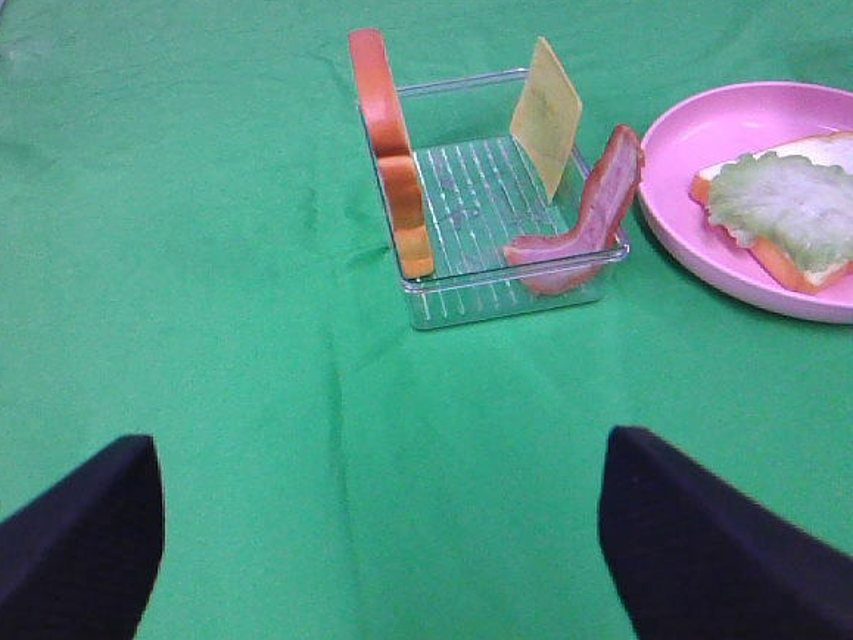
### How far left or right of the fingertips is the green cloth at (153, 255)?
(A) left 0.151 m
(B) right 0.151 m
(A)

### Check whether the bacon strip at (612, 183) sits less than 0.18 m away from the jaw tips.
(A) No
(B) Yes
(A)

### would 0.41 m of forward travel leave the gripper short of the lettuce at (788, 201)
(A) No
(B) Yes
(A)

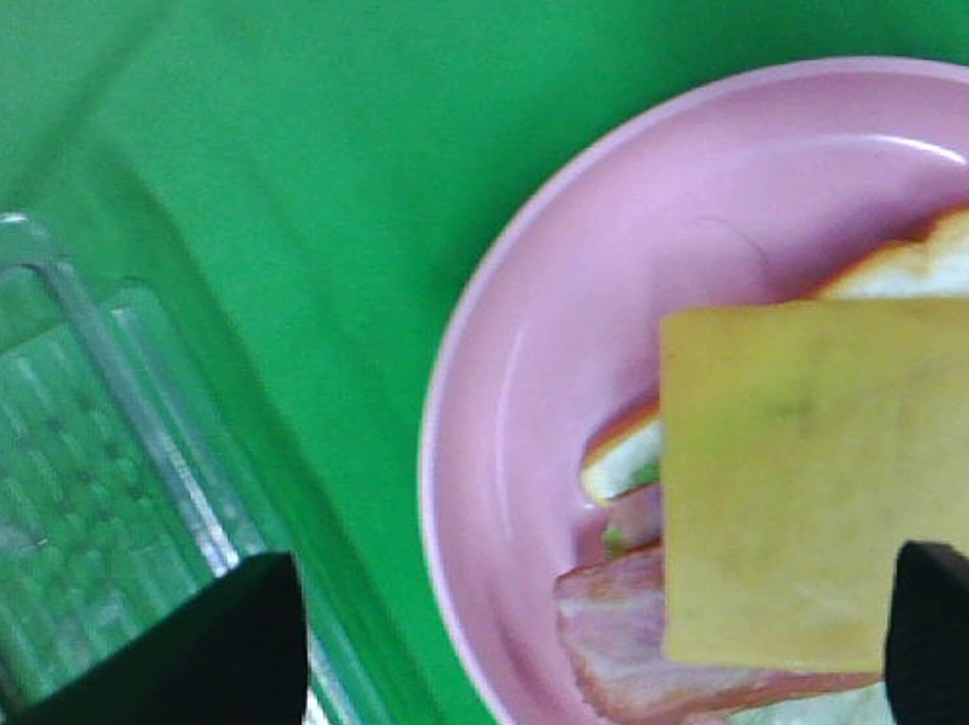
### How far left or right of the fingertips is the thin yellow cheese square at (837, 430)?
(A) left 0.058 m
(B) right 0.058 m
(B)

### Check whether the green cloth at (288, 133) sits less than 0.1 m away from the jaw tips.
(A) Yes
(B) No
(B)

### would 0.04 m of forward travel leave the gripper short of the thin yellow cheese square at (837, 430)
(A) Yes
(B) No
(A)

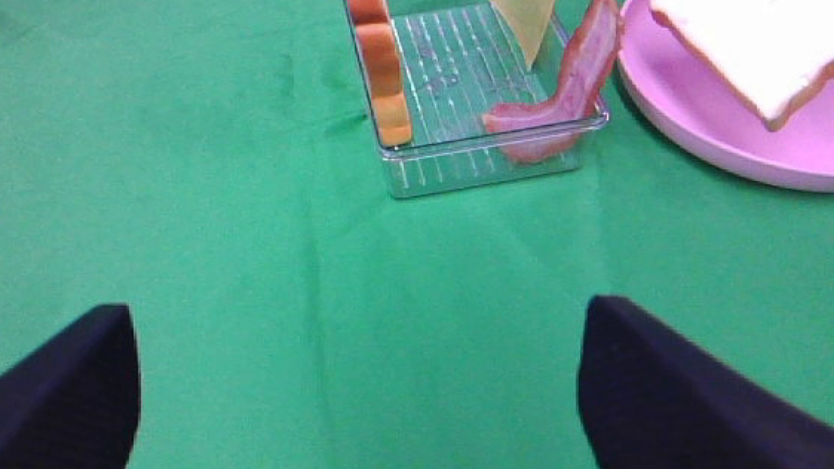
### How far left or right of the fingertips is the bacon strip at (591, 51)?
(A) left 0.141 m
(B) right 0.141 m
(B)

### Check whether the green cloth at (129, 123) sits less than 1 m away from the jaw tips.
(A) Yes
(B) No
(A)

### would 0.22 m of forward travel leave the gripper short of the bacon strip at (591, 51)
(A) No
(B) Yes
(B)

